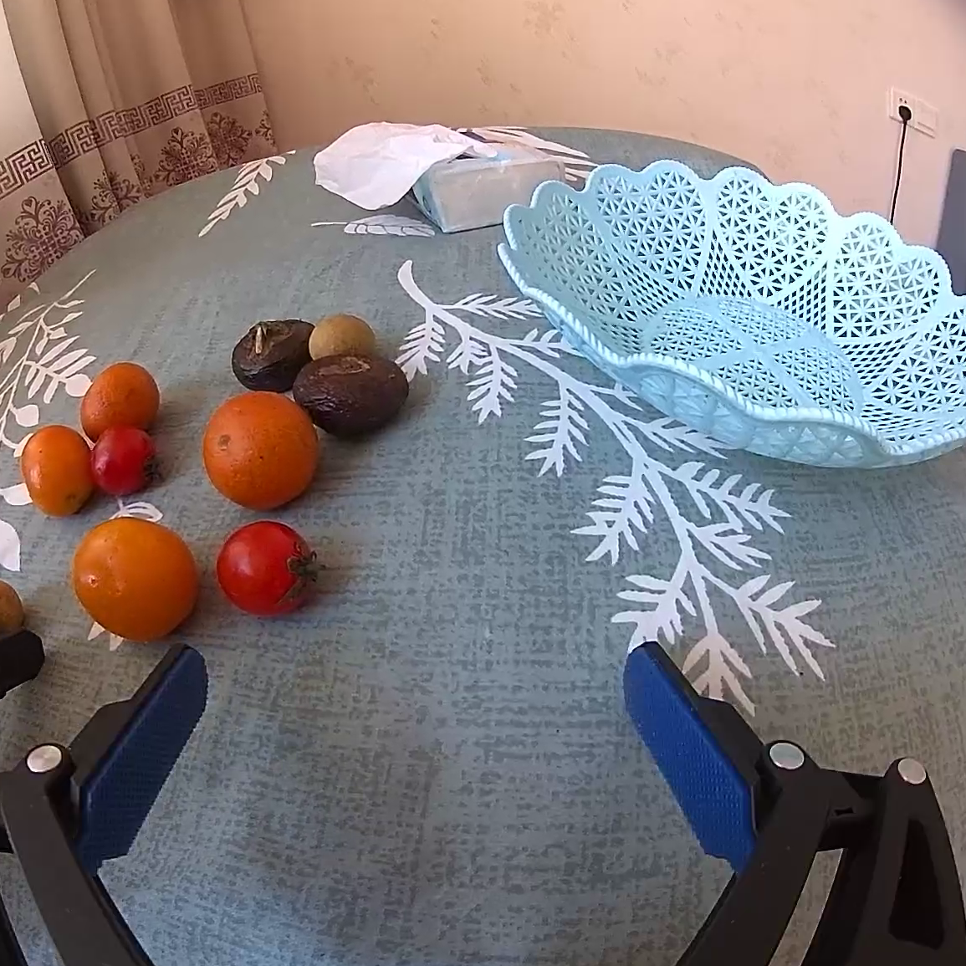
I'm curious how wide the red tomato at column 265, row 562 is. Answer in inches. Answer: Probably around 1.1 inches.
Ranking the red tomato at column 265, row 562 and the tissue box by distance from the camera, which comes out farther? Answer: the tissue box
Need the closer of the light blue lattice fruit basket and the large orange at column 260, row 445 to the camera. Answer: Going with the large orange.
